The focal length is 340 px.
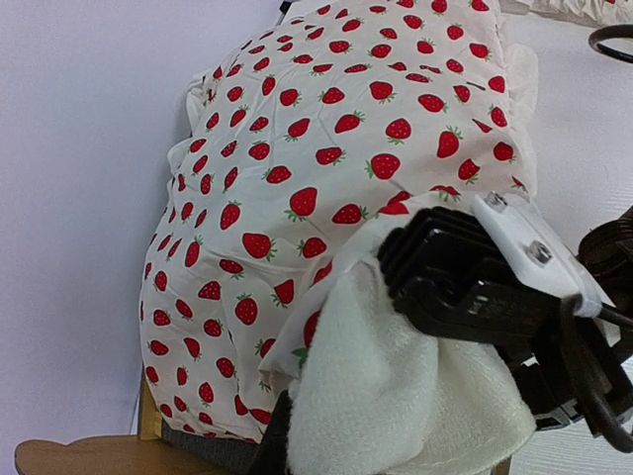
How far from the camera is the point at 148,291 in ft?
0.836

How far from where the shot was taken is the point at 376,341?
0.079 metres

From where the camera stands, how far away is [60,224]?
0.365m

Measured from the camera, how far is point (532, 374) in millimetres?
98

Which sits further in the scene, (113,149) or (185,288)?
(113,149)

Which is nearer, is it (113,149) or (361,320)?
(361,320)

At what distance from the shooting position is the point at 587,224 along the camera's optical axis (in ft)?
0.826

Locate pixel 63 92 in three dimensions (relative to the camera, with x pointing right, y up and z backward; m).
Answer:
(-0.318, 0.181, -0.337)

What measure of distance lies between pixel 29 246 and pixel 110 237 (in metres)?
0.125

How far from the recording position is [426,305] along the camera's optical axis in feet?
0.245

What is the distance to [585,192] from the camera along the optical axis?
261 mm

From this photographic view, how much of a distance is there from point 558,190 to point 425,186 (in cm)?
20.2

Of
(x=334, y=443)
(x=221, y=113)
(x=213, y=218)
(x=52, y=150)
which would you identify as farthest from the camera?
(x=52, y=150)

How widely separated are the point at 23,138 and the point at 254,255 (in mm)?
355

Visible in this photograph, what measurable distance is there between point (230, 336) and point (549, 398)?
0.655 feet

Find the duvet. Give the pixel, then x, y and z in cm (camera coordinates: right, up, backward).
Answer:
(326, 148), at (1.3, 5.3, -21.5)

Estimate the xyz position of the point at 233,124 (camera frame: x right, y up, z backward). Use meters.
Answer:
(-0.063, 0.092, -0.276)

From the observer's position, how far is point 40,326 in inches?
13.53
